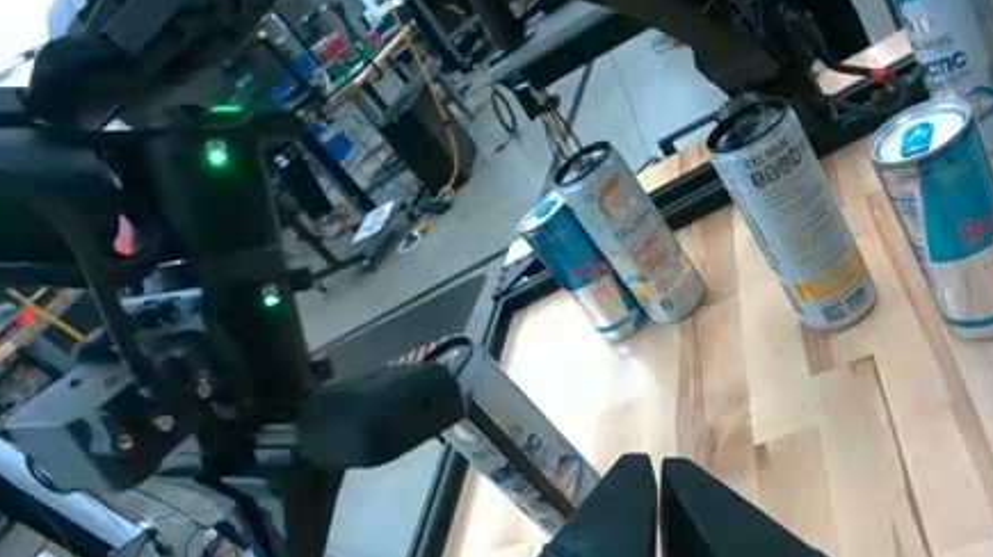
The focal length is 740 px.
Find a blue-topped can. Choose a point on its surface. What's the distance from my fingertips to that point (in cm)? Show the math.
Where the fingertips would meet: at (657, 488), depth ≈ 11.0 cm
Blue-topped can: at (564, 247), depth ≈ 61.4 cm
Ahead = object depth − fingertip depth = 61.4 − 11.0 = 50.4 cm
Right of the fingertips ≈ -3.0 cm
Down from the fingertips ≈ -11.1 cm
Total distance = √(ahead² + right² + down²) = √(50.4² + (-3.0)² + (-11.1)²) = 51.7 cm
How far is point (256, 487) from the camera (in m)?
0.306
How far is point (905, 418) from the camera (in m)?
0.429
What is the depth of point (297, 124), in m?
0.328
